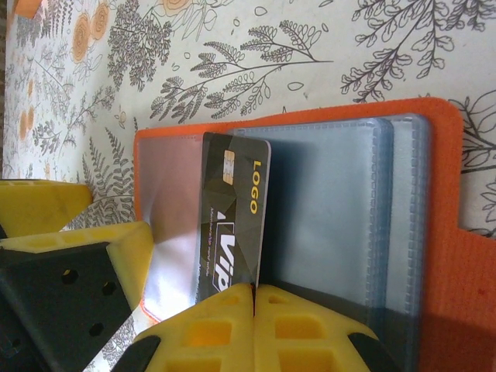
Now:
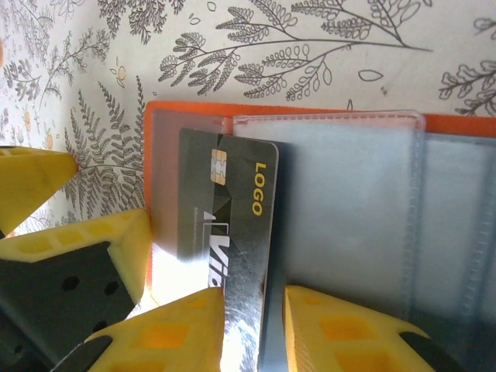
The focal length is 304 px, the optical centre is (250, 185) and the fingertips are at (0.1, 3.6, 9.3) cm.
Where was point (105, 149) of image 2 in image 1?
[108, 183]
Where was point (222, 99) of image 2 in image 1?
[196, 122]
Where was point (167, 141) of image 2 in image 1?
[154, 163]
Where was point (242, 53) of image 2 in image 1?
[209, 85]
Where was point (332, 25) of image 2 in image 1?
[268, 54]
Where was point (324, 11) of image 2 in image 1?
[261, 46]
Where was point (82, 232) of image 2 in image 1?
[86, 235]
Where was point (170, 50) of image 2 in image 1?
[159, 93]
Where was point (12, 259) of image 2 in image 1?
[19, 250]
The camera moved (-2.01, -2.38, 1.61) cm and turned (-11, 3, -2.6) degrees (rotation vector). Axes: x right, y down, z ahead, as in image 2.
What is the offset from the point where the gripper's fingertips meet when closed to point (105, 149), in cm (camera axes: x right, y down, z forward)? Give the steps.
In image 1: (108, 183)
Lens distortion: small
Corrected for the turn = (108, 183) rotated by (11, -3, 2.6) degrees = (86, 116)
Parallax in y = 116 - 149 = -33 px
Pixels from centre = 116 - 185 = -69 px
Depth = (focal length * move down - pixels from centre * move ahead) / parallax = (304 * (-2.38) - (-69) * 1.61) / (-33) = (-723.52 - (-111.09)) / (-33) = -612.43 / (-33) = 18.6 cm
Right of the camera = (x - centre x) * depth / focal length = (105 - 250) * 18.6 / 304 = -8.9 cm
Down from the camera = (y - centre y) * depth / focal length = (149 - 185) * 18.6 / 304 = -2.2 cm
Offset = (right, down, depth) - fingertips = (-8.9, -2.2, 18.6) - (0.1, 3.6, 9.3) = (-9.0, -5.8, 9.3) cm
Between the fingers? no
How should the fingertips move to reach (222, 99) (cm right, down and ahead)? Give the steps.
In image 1: (196, 122)
Lens distortion: small
Corrected for the turn = (196, 122) rotated by (11, -3, 2.6) degrees = (180, 54)
Parallax in y = 54 - 99 = -45 px
Pixels from centre = 54 - 185 = -131 px
Depth = (focal length * move down - pixels from centre * move ahead) / parallax = (304 * (-2.38) - (-131) * 1.61) / (-45) = (-723.52 - (-210.91)) / (-45) = -512.61 / (-45) = 11.4 cm
Right of the camera = (x - centre x) * depth / focal length = (222 - 250) * 11.4 / 304 = -1.1 cm
Down from the camera = (y - centre y) * depth / focal length = (99 - 185) * 11.4 / 304 = -3.2 cm
Offset = (right, down, depth) - fingertips = (-1.1, -3.2, 11.4) - (0.1, 3.6, 9.3) = (-1.2, -6.8, 2.1) cm
Between the fingers? no
